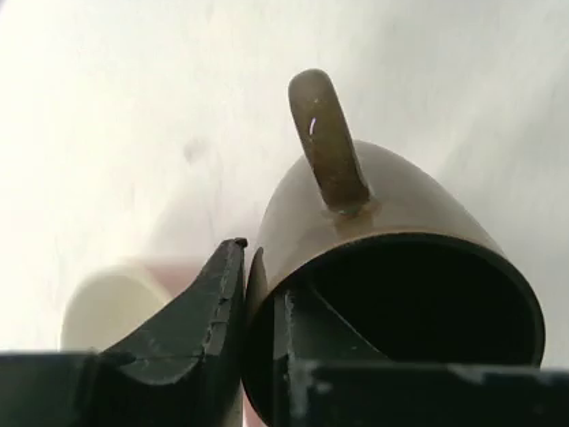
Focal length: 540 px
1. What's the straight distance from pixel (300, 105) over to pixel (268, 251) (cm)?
3.7 centimeters or so.
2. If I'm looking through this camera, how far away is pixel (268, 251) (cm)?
Somewhere near 12.6 centimeters.
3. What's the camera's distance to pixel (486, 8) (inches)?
11.8 inches, roughly.
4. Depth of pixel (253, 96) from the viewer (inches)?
The depth is 14.2 inches.
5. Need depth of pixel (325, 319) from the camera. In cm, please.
I'd say 9.3 centimeters.
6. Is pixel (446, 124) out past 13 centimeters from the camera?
yes
